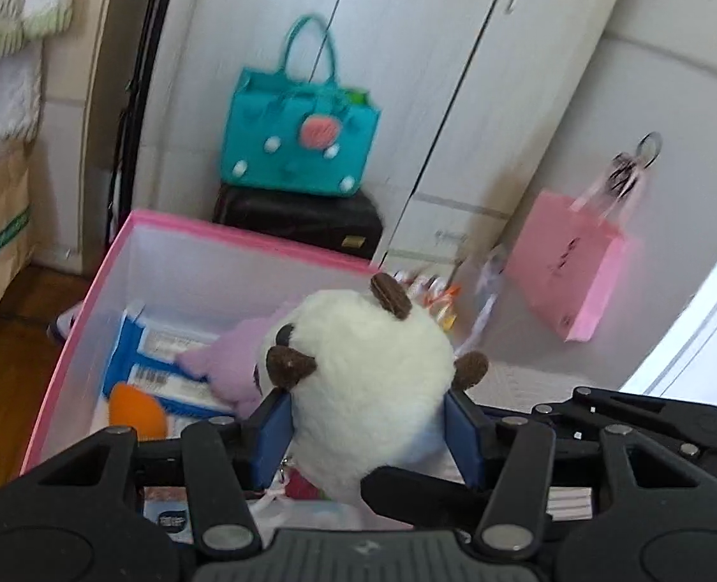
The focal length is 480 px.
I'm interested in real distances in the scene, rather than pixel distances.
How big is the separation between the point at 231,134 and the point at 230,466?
823 mm

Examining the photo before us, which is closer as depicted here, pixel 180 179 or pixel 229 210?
pixel 229 210

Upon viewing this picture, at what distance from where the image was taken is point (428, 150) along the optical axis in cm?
113.3

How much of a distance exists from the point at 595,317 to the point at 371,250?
0.516 meters

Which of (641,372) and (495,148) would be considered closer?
(641,372)

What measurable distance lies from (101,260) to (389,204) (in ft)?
2.765

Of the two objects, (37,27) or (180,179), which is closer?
(37,27)

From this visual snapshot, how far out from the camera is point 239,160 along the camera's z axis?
2.800ft

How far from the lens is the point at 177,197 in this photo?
41.31 inches

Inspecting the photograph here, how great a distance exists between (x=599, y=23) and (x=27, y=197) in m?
1.480

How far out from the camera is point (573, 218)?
100.1 centimetres

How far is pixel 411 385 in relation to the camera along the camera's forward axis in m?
0.143

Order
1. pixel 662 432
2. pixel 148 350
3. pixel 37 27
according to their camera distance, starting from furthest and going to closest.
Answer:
1. pixel 37 27
2. pixel 148 350
3. pixel 662 432

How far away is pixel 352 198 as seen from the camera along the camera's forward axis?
3.305 ft

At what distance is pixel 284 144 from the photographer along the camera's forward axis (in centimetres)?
85.3

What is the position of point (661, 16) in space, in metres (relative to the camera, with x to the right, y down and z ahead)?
(0.735, -0.669, 0.837)

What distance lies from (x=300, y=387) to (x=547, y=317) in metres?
0.984

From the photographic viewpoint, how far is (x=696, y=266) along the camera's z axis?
73.7 cm

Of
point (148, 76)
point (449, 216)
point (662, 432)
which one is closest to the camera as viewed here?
point (662, 432)

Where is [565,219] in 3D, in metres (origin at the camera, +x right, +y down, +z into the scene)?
(0.478, -0.165, 1.021)

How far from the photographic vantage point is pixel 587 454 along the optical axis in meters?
0.089

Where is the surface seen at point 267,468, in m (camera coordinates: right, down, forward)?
(-0.022, 0.043, 0.109)

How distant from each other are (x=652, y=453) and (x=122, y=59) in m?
1.286
